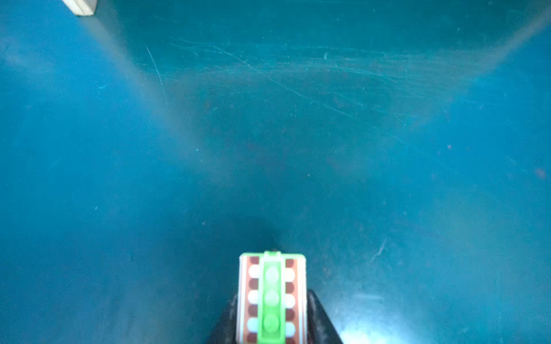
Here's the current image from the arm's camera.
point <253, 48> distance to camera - 0.131m
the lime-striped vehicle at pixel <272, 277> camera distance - 0.075m
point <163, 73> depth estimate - 0.126m
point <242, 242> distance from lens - 0.103m
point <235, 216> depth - 0.106m
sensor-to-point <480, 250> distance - 0.104m
